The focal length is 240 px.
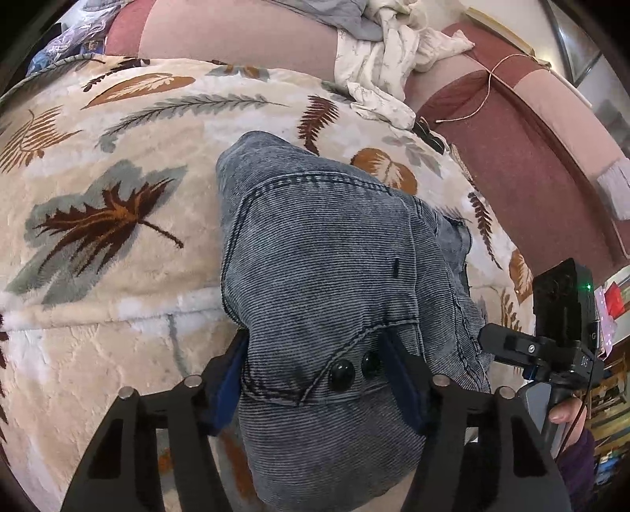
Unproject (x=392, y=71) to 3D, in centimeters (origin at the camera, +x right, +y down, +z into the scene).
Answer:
(18.2, -46.5, 39.5)

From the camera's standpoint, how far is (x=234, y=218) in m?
0.12

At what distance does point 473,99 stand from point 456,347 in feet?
2.82

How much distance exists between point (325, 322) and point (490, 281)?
34.7cm

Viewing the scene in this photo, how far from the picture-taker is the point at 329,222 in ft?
0.36

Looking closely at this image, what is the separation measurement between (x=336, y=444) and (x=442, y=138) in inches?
28.79

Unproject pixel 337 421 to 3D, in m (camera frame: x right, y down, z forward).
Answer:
(0.010, 0.063, 0.087)

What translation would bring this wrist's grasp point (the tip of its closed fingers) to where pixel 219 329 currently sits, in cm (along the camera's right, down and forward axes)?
(-5.5, -0.1, 0.1)

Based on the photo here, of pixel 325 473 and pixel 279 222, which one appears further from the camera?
pixel 279 222

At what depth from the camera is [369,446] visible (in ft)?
0.27

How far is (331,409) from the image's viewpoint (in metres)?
0.09

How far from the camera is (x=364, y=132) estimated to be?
36.4cm

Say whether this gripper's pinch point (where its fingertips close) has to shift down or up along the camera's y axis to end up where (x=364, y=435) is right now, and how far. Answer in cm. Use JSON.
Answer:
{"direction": "down", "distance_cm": 3.6}

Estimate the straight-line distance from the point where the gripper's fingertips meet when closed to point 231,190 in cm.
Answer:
9.8

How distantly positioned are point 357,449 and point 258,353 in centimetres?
6.0

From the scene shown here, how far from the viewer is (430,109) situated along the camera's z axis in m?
0.57

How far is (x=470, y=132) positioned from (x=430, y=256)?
744 millimetres

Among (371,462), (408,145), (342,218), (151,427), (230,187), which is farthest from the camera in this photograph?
(408,145)

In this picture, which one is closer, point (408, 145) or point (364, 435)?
point (364, 435)

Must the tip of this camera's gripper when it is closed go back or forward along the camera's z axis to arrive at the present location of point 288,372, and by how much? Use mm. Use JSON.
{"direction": "back", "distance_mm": 40}

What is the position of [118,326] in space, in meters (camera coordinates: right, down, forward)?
(-0.112, 0.031, 0.102)

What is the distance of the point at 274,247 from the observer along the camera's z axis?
107mm

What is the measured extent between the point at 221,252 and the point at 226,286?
4.4 cm

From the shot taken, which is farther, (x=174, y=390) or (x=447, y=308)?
(x=447, y=308)

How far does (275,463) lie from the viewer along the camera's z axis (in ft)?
0.25

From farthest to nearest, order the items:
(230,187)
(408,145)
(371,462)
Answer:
(408,145) > (230,187) > (371,462)

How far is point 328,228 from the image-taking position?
110mm
